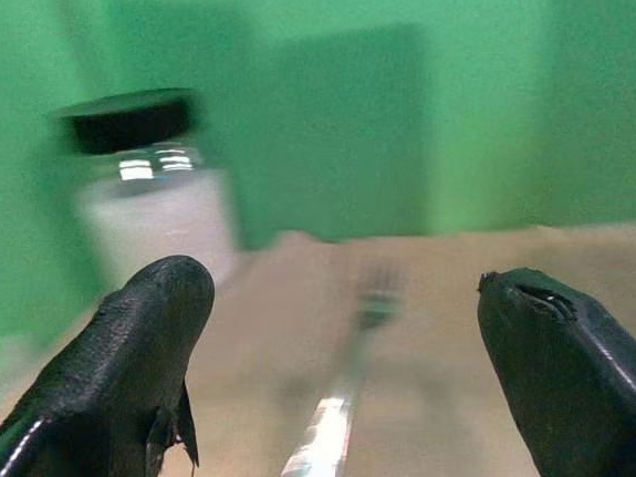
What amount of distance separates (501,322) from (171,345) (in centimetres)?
6.3

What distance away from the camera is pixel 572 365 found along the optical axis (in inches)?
2.72

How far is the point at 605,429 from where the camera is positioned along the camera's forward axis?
0.062 metres

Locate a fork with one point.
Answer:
[337, 425]

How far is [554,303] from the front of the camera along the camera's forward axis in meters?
0.077

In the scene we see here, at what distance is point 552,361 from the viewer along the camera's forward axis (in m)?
0.074

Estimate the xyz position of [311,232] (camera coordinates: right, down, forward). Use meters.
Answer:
(-0.006, -0.005, 0.428)

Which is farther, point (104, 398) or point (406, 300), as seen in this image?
point (406, 300)

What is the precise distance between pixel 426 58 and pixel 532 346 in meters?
0.324

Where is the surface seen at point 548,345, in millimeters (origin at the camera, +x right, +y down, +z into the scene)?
(38, 18, 75)

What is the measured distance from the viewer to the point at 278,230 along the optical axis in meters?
0.430

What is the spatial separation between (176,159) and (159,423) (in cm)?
27.2

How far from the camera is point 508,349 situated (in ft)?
0.286

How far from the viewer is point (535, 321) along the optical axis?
0.079 meters

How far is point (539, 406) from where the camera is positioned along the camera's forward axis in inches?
3.02

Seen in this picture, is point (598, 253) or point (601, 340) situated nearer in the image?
point (601, 340)

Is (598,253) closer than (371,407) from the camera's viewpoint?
No

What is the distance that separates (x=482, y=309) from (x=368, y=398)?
5.96 inches
